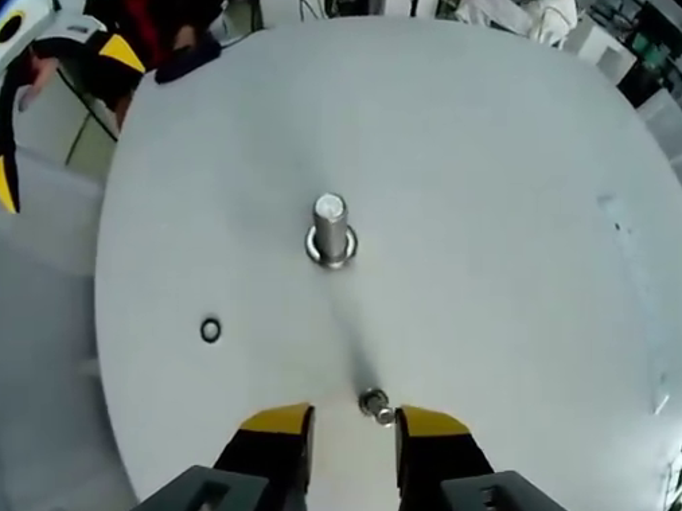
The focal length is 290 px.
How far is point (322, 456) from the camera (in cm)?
17.0
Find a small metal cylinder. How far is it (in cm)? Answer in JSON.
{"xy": [330, 210], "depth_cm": 14.5}
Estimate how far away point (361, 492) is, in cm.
16.2
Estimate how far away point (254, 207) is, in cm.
21.9
